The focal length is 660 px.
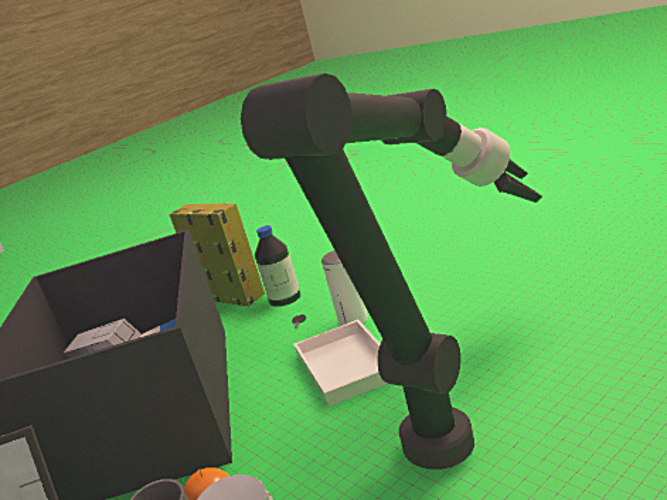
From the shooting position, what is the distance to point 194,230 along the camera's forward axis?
1322mm

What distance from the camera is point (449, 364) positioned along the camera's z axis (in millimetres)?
761

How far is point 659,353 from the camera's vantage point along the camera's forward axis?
905 millimetres

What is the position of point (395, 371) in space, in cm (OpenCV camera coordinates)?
(7.0, 14.1, 76.1)

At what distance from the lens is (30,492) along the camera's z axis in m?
0.70

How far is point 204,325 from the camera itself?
101.3 cm

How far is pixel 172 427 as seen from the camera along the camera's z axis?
2.784 ft

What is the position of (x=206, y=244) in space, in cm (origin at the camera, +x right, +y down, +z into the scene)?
(-26.1, -1.1, 132.1)

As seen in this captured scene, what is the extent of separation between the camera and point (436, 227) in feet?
4.84

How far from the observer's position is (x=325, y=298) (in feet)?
4.22

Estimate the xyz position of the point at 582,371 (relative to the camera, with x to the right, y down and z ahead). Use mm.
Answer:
(327, 163, 904)

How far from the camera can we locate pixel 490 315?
1088 millimetres
